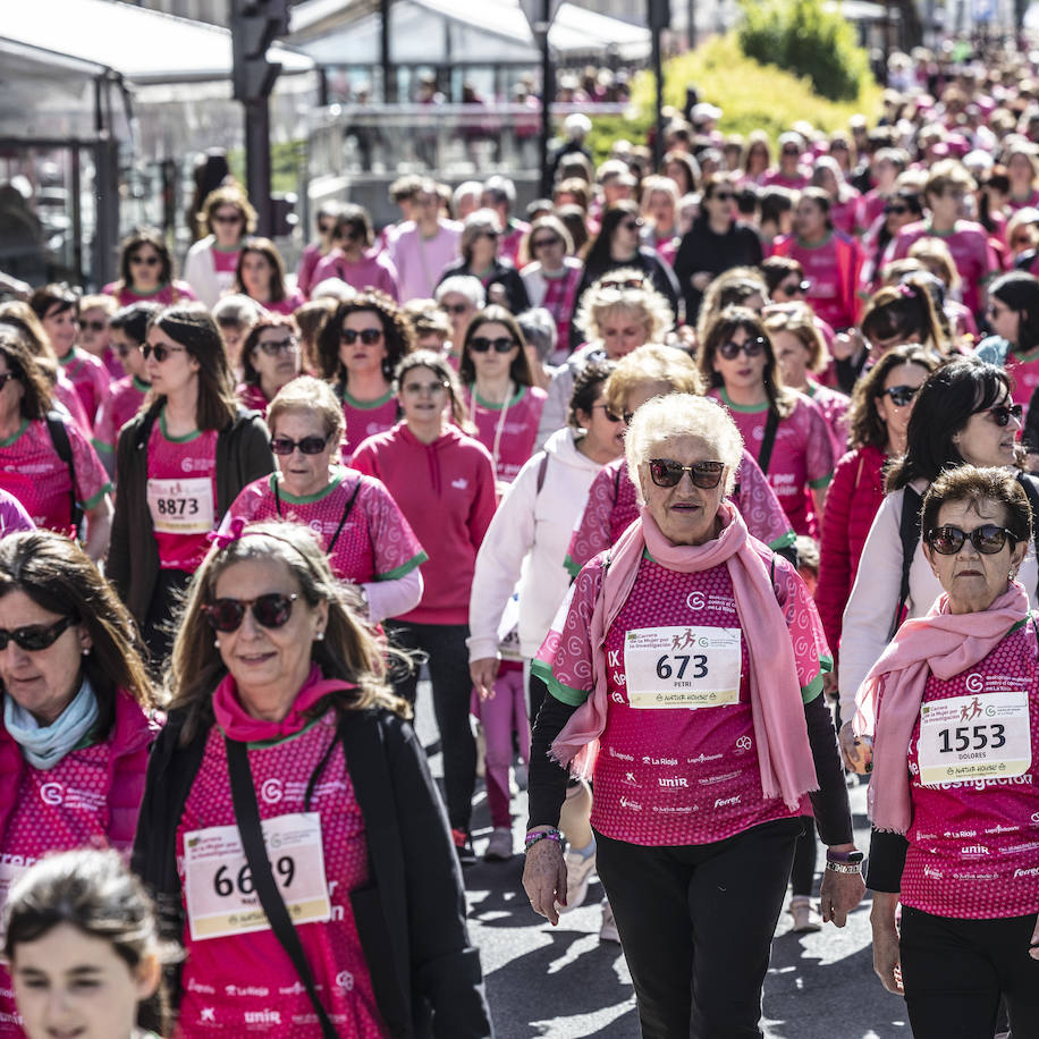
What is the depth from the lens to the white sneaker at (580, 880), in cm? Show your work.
Edges: (569, 847), (570, 910)
Real span across the line of sight ≈ 19.7 cm
Span in pixels = sqrt((570 - 569)^2 + (910 - 847)^2) = 63 px
Focal length ≈ 4610 px
Depth = focal length * real span / span in pixels = 4610 * 19.7 / 63 = 1441.5 cm
